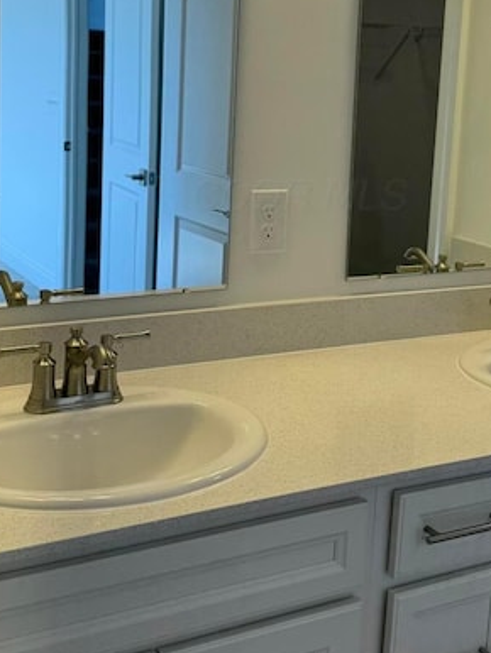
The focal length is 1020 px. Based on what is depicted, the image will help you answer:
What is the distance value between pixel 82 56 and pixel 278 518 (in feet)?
2.65

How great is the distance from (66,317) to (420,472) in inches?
25.4

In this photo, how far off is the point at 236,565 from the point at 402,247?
874 millimetres

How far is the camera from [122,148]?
1727mm

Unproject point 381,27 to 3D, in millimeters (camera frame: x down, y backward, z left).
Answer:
(-571, -1884, -261)

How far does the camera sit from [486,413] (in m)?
1.67

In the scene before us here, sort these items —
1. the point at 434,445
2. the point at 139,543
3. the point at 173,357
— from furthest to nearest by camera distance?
the point at 173,357 > the point at 434,445 > the point at 139,543

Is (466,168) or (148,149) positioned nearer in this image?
(148,149)

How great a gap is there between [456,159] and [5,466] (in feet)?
3.56

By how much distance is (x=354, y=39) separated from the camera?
186cm

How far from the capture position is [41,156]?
1.65 m

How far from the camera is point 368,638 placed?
4.96 ft

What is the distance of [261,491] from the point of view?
1.34 metres

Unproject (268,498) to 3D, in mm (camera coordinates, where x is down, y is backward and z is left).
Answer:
(216, -1331, -30)

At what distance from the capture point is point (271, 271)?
6.23 feet

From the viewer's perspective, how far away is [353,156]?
1915 mm

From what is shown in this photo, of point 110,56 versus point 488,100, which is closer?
point 110,56

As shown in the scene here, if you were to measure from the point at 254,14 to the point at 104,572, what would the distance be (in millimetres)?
989

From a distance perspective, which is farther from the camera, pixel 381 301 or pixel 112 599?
pixel 381 301

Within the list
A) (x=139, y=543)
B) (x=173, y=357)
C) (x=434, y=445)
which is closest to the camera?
(x=139, y=543)

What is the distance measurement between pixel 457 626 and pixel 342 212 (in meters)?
0.77

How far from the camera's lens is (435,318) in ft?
6.84

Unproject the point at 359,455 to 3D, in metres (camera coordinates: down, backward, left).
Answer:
(0.18, -1.48, -0.16)
